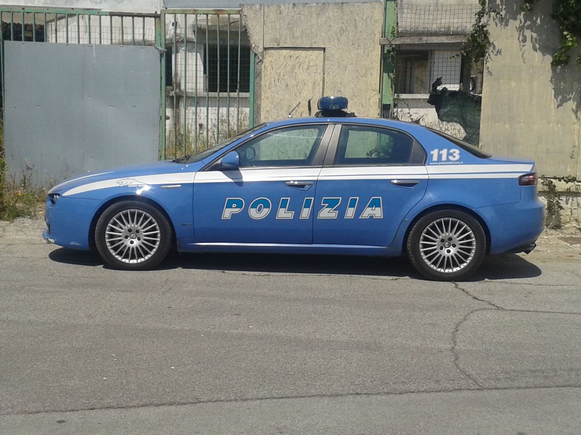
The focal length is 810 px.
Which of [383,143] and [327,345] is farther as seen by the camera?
[383,143]

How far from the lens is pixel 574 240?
1011cm

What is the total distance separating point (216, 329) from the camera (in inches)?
235

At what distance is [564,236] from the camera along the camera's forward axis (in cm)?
1032

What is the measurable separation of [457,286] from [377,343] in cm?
210

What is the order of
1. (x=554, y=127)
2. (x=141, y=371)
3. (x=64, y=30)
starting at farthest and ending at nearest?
1. (x=64, y=30)
2. (x=554, y=127)
3. (x=141, y=371)

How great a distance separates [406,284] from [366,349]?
6.98 feet

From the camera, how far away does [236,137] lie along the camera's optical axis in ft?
26.0

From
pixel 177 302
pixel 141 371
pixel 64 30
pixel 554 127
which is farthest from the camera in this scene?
pixel 64 30

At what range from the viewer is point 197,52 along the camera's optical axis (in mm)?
12135

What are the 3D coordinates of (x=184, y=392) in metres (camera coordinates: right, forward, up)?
(-0.62, 4.73, -1.02)

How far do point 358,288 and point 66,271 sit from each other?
9.14 feet

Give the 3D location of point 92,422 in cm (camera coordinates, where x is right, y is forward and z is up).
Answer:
(-105, 428, -108)

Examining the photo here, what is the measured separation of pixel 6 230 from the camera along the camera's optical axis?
32.6ft

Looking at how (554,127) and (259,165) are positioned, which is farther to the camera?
(554,127)

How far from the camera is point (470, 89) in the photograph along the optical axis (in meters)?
12.9

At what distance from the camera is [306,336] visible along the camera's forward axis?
19.2 ft

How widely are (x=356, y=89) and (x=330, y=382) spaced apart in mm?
7671

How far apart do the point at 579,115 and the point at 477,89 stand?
274cm

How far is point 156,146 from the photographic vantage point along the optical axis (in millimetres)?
11800

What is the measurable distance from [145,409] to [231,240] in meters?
3.36

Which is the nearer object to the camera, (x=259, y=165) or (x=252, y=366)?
(x=252, y=366)

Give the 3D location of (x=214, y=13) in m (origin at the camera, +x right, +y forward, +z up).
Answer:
(-1.12, 11.82, 2.98)
